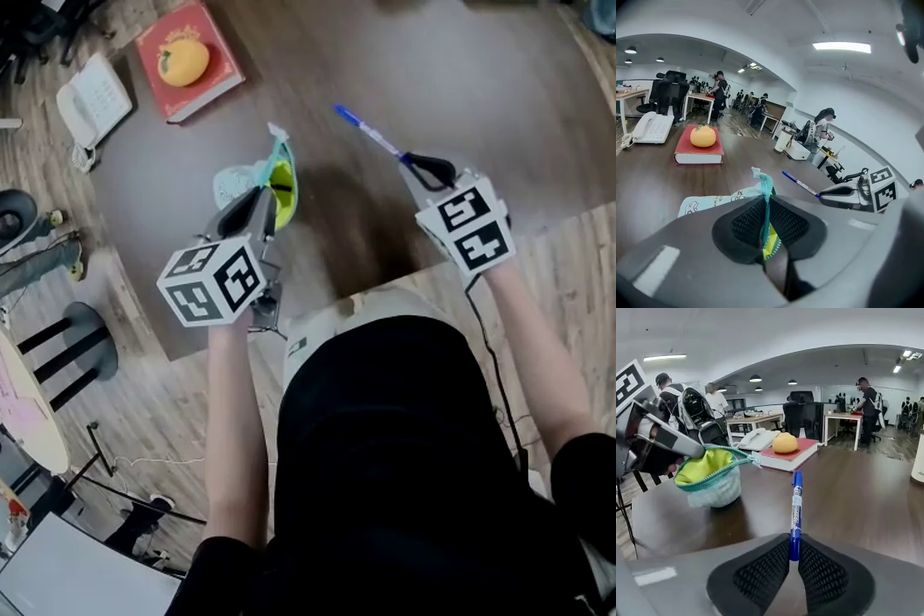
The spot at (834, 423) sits 3.205m from the camera.
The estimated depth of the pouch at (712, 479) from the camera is 0.211m.
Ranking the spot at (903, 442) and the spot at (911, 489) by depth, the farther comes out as the spot at (903, 442).
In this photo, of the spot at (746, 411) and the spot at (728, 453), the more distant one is the spot at (746, 411).
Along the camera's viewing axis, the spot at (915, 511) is 0.184m out.
